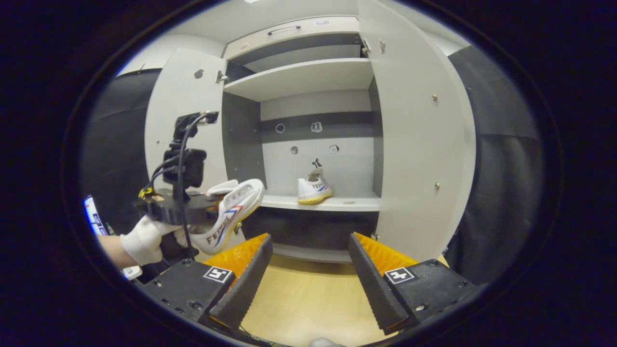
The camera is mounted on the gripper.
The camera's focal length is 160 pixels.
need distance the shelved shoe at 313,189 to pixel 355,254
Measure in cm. 28.8 centimetres
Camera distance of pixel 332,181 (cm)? 64.0 centimetres
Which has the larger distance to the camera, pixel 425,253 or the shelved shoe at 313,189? the shelved shoe at 313,189
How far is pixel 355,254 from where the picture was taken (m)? 0.119 metres
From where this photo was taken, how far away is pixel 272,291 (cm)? 37.7 centimetres
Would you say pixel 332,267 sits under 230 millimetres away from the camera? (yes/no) no
